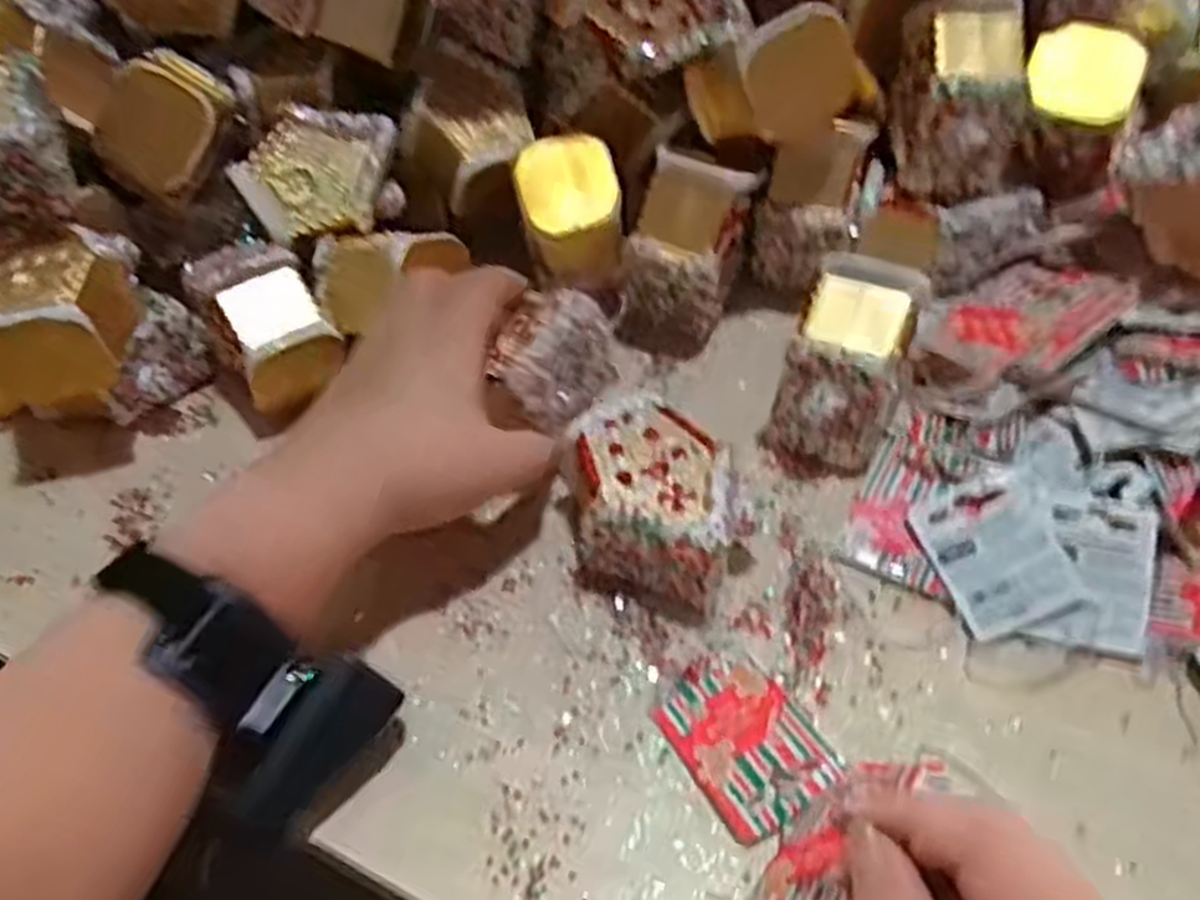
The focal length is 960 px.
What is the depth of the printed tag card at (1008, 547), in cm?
37.4
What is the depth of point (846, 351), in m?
0.39
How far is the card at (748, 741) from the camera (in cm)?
34.5
